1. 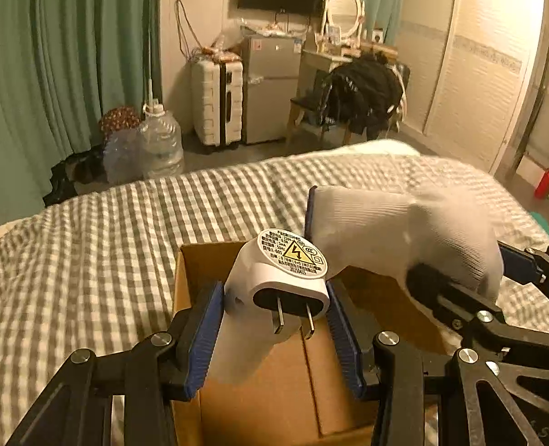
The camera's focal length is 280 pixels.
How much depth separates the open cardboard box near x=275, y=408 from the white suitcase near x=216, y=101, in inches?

The gap is 55.6 inches.

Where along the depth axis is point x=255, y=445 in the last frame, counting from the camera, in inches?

I'd say 8.1 inches.

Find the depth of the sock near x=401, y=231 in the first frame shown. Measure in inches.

Looks like 5.0 inches.

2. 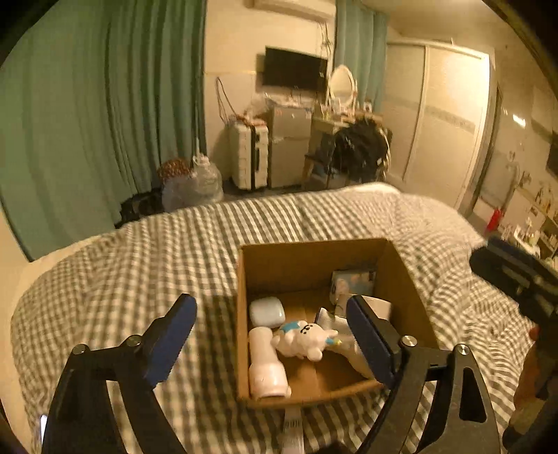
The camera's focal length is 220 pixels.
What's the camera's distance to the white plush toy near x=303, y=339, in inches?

Around 9.0 inches.

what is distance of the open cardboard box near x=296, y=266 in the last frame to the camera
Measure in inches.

11.7 inches from the camera.

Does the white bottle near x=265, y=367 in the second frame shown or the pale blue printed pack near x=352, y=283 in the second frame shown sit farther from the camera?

The pale blue printed pack lies farther out.

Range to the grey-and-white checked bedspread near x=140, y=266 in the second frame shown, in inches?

It's 11.3 inches away.

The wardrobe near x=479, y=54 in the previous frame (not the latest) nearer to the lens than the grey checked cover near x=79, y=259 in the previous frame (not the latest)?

No.

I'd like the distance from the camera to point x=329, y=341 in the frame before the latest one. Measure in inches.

I'd say 11.6 inches.

